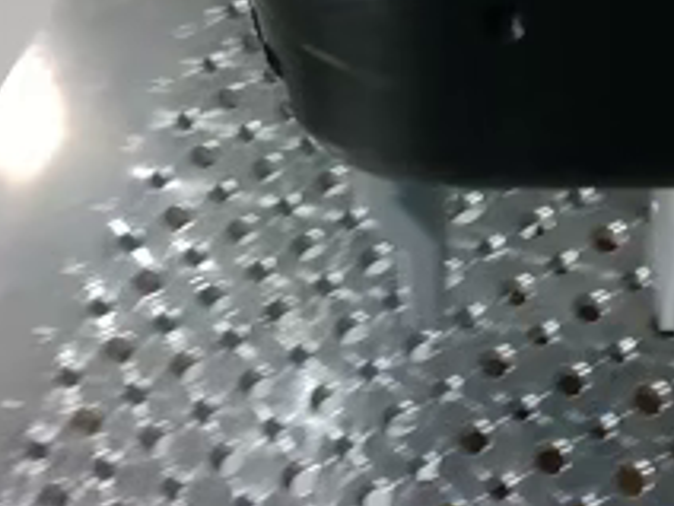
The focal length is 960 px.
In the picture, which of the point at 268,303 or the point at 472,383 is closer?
the point at 472,383

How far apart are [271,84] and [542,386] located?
4.88 inches

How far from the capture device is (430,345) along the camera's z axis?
0.252m

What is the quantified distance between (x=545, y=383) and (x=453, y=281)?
1.46 inches

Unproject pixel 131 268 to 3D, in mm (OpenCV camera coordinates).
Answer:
(-57, 4, 284)

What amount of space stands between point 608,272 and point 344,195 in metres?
0.077

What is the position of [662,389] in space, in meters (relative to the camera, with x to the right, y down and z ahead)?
(0.080, 0.034, 0.231)

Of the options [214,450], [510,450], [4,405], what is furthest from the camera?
[4,405]

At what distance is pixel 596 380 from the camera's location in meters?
0.236

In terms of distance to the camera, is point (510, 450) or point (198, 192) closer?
point (510, 450)

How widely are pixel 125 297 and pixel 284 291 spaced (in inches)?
1.79

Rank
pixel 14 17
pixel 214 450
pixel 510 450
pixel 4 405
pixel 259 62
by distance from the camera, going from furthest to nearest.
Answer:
pixel 14 17, pixel 259 62, pixel 4 405, pixel 214 450, pixel 510 450

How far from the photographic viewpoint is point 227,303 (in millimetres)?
272

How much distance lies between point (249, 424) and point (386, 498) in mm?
42

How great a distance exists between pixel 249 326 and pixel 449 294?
0.055 meters

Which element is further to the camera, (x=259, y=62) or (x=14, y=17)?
(x=14, y=17)

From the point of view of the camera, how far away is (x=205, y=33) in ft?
1.015

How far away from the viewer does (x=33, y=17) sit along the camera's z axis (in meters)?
0.336

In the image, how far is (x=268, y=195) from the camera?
11.09 inches

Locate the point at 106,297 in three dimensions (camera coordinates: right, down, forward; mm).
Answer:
(-63, 12, 283)

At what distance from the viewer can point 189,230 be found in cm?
28.4

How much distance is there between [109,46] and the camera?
31.7 centimetres

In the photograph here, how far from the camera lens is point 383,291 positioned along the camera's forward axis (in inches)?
10.27
